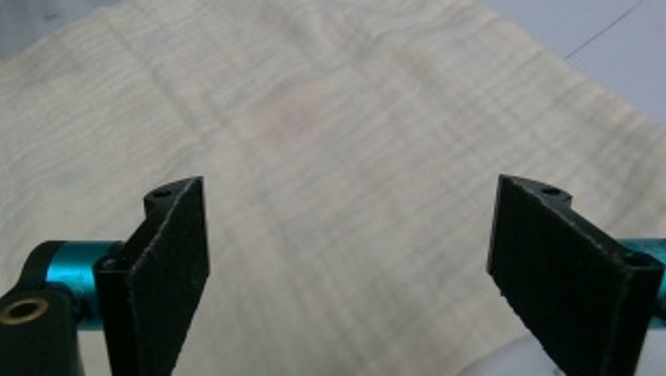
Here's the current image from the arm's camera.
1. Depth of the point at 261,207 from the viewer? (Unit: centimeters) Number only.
18.4
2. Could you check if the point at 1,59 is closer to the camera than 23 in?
Yes.
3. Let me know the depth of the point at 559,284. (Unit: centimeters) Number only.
8.4
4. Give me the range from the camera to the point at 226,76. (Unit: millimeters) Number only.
234
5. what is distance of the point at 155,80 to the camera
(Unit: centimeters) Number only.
23.9
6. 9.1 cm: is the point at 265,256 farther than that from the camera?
Yes.
